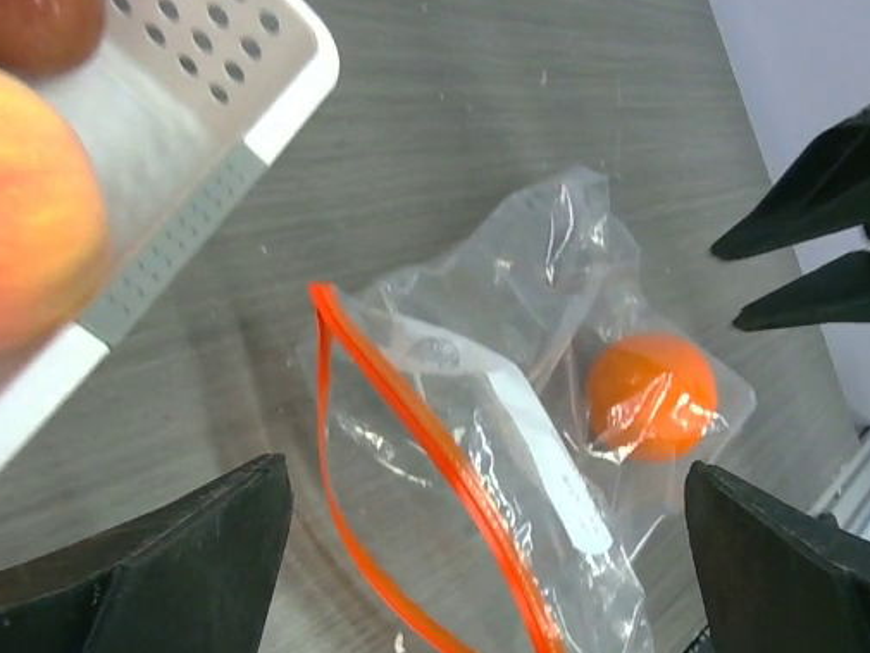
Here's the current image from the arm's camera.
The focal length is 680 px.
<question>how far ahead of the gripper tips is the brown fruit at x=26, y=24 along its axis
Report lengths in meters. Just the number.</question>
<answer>0.148</answer>
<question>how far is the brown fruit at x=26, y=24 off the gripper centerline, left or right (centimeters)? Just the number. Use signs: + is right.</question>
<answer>-15.1</answer>
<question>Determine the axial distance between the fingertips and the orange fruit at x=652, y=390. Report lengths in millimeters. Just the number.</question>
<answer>156</answer>
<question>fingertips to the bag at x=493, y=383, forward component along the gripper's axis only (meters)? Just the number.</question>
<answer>0.082</answer>
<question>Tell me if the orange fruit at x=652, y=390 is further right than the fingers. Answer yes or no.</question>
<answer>Yes.</answer>
